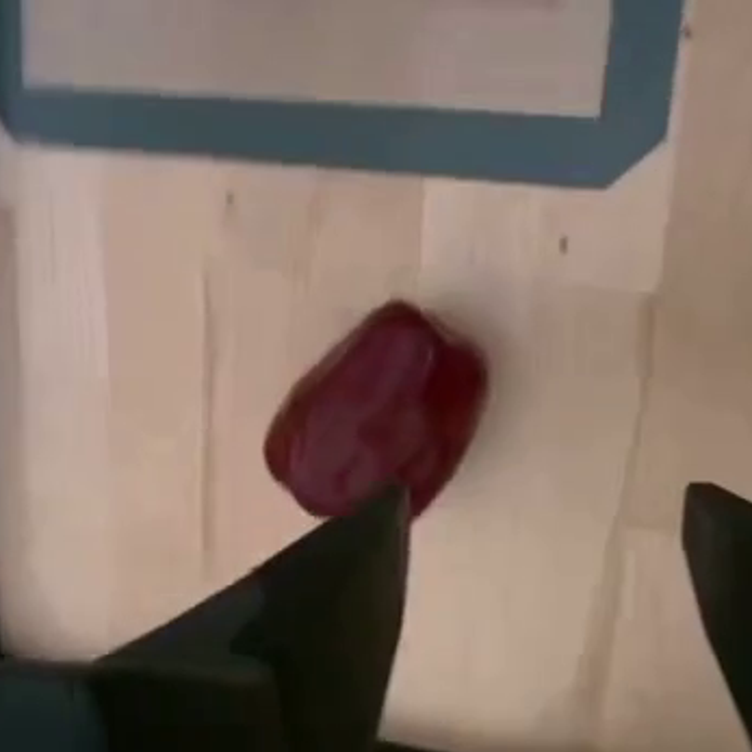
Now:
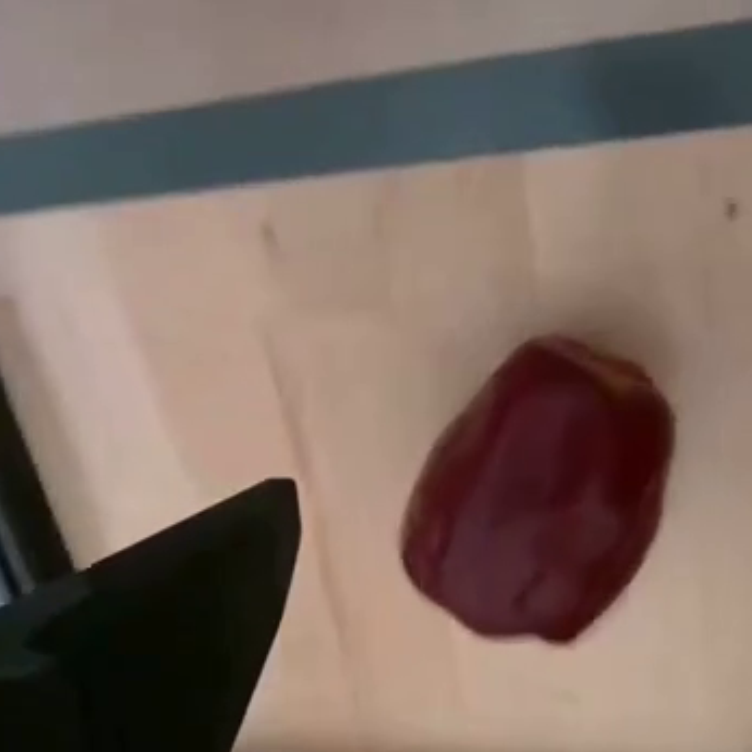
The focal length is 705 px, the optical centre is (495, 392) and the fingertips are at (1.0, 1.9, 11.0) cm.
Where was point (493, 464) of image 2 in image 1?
[345, 377]
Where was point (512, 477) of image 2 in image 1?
[356, 387]
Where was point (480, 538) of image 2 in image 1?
[322, 428]
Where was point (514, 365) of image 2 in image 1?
[380, 313]
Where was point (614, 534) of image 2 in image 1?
[423, 434]
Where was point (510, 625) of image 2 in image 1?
[329, 501]
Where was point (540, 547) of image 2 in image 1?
[365, 436]
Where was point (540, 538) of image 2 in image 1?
[366, 429]
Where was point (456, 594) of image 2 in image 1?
[295, 473]
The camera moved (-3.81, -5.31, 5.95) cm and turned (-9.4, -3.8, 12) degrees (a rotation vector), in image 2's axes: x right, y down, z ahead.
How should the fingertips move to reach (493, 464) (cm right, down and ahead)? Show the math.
Same point in image 1: (345, 377)
Lens distortion: small
Corrected for the turn = (345, 377) rotated by (9.4, 3.8, -12) degrees = (379, 289)
Parallax in y = 289 − 464 = -175 px
Pixels from centre = 289 − 392 = -103 px
Depth = (focal length × move down − pixels from centre × move ahead) / parallax = (705 × (-5.31) − (-103) × 5.95) / (-175) = (-3743.55 − (-612.85)) / (-175) = -3130.7 / (-175) = 17.9 cm
Right of the camera = (x − centre x) × depth / focal length = (493 − 495) × 17.9 / 705 = -0.1 cm
Down from the camera = (y − centre y) × depth / focal length = (464 − 392) × 17.9 / 705 = 1.8 cm
Offset = (right, down, depth) − fingertips = (-0.1, 1.8, 17.9) − (1.0, 1.9, 11.0) = (-1.1, -0.1, 6.9) cm
Between the fingers? no
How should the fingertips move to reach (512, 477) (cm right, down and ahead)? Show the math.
Same point in image 1: (356, 387)
Lens distortion: small
Corrected for the turn = (356, 387) rotated by (9.4, 3.8, -12) degrees = (392, 296)
Parallax in y = 296 − 477 = -181 px
Pixels from centre = 296 − 392 = -96 px
Depth = (focal length × move down − pixels from centre × move ahead) / parallax = (705 × (-5.31) − (-96) × 5.95) / (-181) = (-3743.55 − (-571.2)) / (-181) = -3172.35 / (-181) = 17.5 cm
Right of the camera = (x − centre x) × depth / focal length = (512 − 495) × 17.5 / 705 = 0.4 cm
Down from the camera = (y − centre y) × depth / focal length = (477 − 392) × 17.5 / 705 = 2.1 cm
Offset = (right, down, depth) − fingertips = (0.4, 2.1, 17.5) − (1.0, 1.9, 11.0) = (-0.6, 0.2, 6.5) cm
Between the fingers? no
